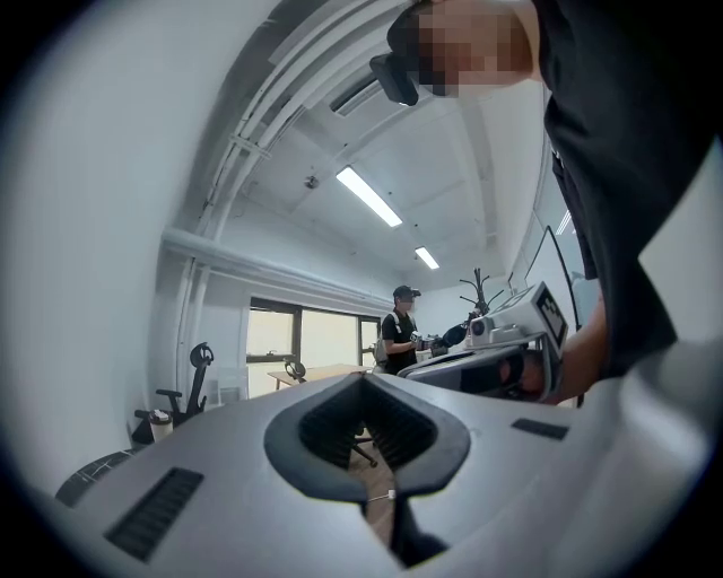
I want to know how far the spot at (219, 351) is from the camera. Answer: roughly 66.2 in
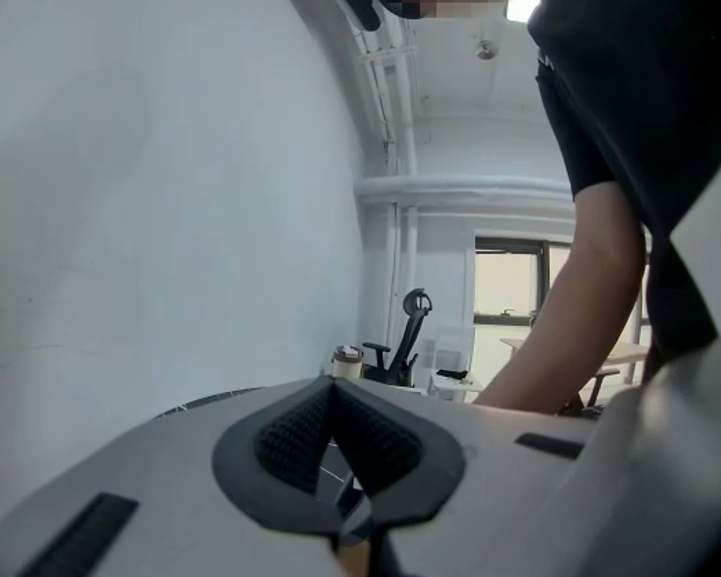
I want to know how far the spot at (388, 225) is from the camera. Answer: roughly 81.9 in
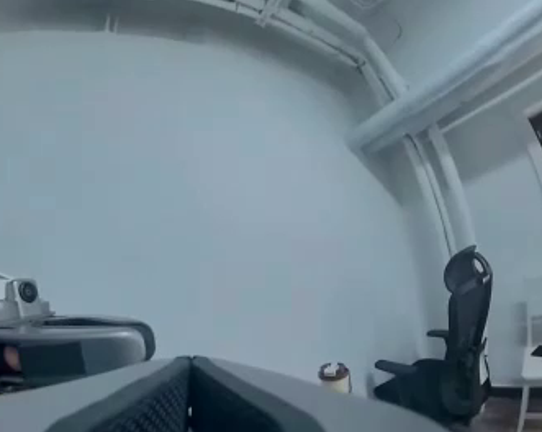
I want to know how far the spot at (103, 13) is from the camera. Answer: roughly 42.4 in
